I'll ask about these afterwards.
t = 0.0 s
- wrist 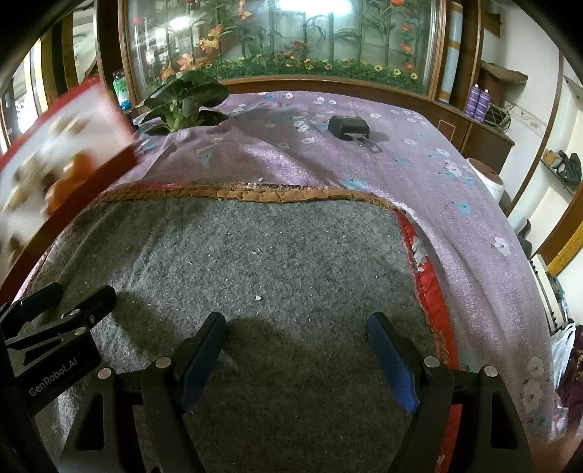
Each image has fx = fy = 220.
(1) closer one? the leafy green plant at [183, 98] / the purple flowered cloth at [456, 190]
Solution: purple flowered cloth
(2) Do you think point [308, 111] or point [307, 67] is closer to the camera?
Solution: point [308, 111]
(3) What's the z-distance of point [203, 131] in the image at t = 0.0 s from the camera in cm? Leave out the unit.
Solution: 28.4
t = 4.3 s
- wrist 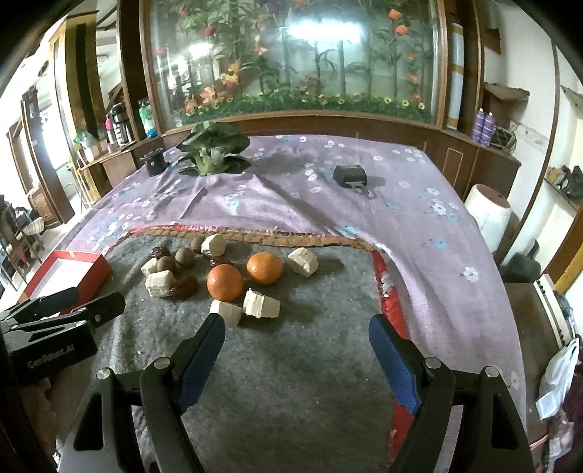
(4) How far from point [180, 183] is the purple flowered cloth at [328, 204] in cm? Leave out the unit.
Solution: 32.6
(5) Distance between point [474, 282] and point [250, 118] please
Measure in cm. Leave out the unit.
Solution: 130.3
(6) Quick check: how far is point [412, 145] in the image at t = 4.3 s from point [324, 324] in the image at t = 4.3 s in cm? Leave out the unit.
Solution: 133.5
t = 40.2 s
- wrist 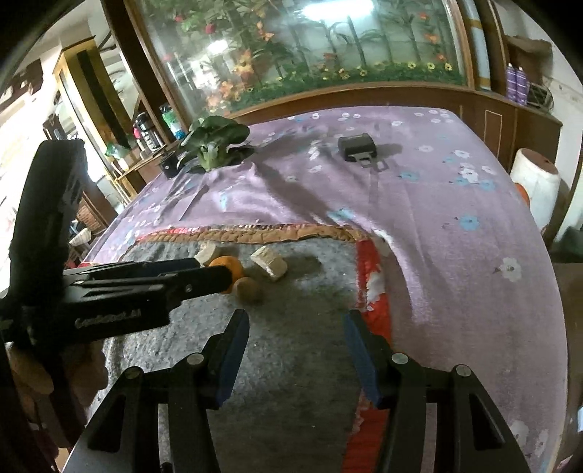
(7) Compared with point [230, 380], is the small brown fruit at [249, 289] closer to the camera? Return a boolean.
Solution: false
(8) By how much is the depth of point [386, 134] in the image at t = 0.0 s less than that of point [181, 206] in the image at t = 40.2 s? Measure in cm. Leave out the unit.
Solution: 5.8
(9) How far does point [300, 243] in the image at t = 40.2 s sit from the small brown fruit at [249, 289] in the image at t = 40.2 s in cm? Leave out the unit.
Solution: 5.8
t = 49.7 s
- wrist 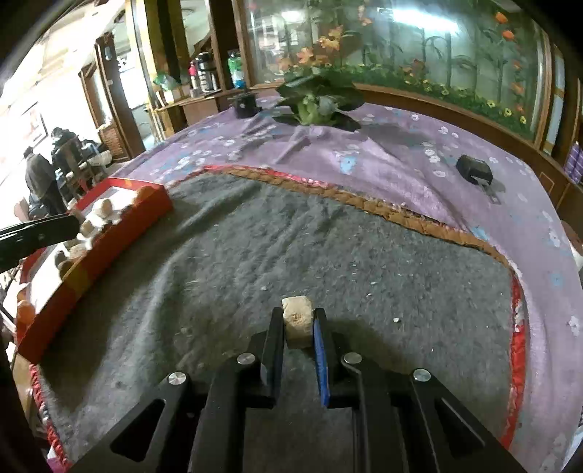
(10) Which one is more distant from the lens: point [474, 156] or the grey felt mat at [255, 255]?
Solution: point [474, 156]
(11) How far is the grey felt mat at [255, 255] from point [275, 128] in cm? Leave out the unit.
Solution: 32.0
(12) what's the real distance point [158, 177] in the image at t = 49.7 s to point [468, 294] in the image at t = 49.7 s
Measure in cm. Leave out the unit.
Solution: 42.8
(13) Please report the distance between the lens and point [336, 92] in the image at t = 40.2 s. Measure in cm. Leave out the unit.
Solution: 90.6
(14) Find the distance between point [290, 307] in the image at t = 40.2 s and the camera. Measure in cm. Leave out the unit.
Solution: 16.0
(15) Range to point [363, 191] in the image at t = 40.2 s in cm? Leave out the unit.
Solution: 22.9
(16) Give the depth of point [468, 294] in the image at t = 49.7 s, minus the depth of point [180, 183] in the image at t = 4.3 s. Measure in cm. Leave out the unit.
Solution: -29.9
